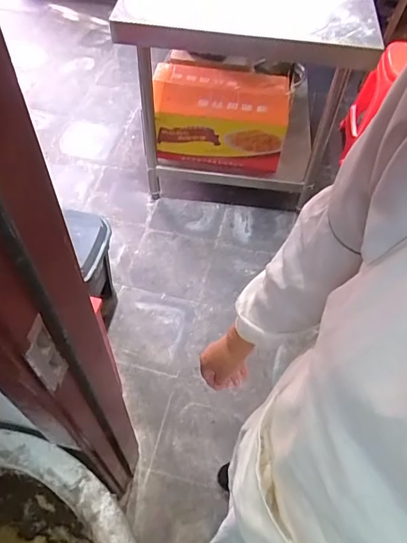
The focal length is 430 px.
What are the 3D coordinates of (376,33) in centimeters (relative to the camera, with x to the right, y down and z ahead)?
(51.5, -70.5, 129.1)

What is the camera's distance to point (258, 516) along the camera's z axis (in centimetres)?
44.3

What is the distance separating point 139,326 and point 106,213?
56.4cm

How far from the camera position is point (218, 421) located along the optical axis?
143.4 centimetres

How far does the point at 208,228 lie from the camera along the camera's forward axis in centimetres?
187.4

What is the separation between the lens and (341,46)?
125.8 cm

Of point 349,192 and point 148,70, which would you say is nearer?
point 349,192

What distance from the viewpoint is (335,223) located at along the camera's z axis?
35.3cm

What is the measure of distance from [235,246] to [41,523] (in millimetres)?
1231

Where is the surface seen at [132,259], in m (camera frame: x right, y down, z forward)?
(-0.296, -0.048, 1.798)

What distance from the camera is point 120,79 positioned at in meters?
2.475

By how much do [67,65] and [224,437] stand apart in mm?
2051

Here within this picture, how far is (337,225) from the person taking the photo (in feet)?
1.153

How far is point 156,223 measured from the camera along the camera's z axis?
74.13 inches

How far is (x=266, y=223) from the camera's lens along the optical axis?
6.220ft

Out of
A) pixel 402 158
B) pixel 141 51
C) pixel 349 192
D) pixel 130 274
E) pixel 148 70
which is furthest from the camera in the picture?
pixel 130 274

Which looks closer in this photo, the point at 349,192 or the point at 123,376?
the point at 349,192

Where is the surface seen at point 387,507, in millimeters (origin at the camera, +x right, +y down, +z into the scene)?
(120, 154, 284)

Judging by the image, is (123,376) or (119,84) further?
(119,84)

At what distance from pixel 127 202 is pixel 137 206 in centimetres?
5.8

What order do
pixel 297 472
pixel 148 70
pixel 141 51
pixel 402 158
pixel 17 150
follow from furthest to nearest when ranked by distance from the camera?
1. pixel 148 70
2. pixel 141 51
3. pixel 17 150
4. pixel 297 472
5. pixel 402 158

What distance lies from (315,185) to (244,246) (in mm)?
387

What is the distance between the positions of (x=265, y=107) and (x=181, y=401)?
112.8 cm
